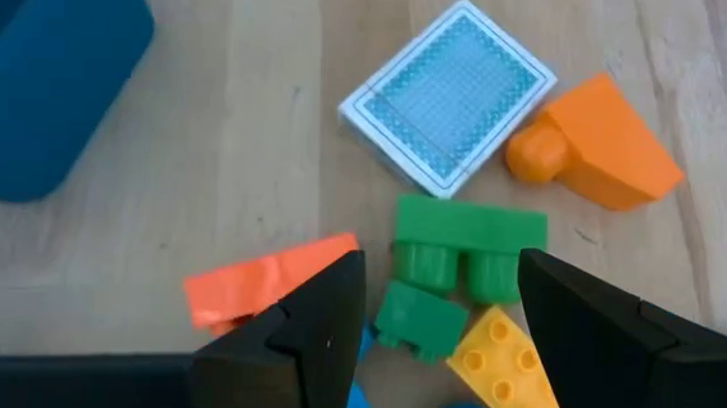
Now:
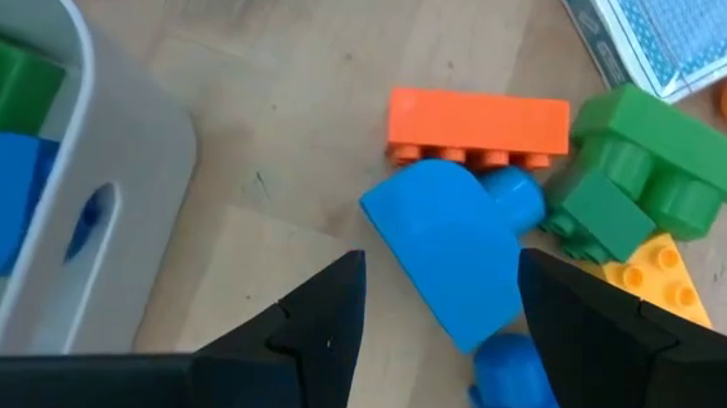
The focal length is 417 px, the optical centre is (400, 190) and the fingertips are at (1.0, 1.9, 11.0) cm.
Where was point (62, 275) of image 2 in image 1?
out of view
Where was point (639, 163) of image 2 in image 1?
[441, 257]
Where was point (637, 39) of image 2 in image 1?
[408, 146]
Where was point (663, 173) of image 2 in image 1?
[471, 253]
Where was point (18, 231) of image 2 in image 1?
out of view
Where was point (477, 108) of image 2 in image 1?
[271, 267]
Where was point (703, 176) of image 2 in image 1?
[498, 249]
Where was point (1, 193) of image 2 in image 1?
out of view
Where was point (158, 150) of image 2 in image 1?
out of view
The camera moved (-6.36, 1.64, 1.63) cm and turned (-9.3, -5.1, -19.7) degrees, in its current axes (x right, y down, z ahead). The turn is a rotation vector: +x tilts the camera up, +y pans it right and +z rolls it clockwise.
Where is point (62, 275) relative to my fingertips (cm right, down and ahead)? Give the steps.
Match in image 1: out of view, so can't triangulate
Depth by eye: about 11.4 cm
Right of the camera: about -9.4 cm
Down from the camera: about 2.4 cm
From the fingertips = (right, down, depth) - fingertips = (-9.4, 2.4, 11.4) - (1.0, 1.9, 11.0) = (-10.4, 0.5, 0.4) cm
Is that point where the fingertips would close? no
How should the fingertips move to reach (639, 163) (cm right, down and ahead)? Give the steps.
Match in image 1: (441, 257)
Lens distortion: small
Corrected for the turn = (441, 257) rotated by (9.3, 5.1, 19.7) degrees = (464, 206)
Parallax in x = 464 - 639 = -175 px
Pixels from centre = 464 - 400 = 64 px
Depth = (focal length * move right - pixels from centre * move ahead) / parallax = (417 * (-6.36) - 64 * 1.63) / (-175) = (-2652.12 - 104.32) / (-175) = -2756.44 / (-175) = 15.8 cm
Right of the camera = (x - centre x) * depth / focal length = (639 - 400) * 15.8 / 417 = 9.1 cm
Down from the camera = (y - centre y) * depth / focal length = (163 - 190) * 15.8 / 417 = -1.0 cm
From the fingertips = (right, down, depth) - fingertips = (9.1, -1.0, 15.8) - (1.0, 1.9, 11.0) = (8.1, -2.9, 4.8) cm
Is that point where the fingertips would close? no
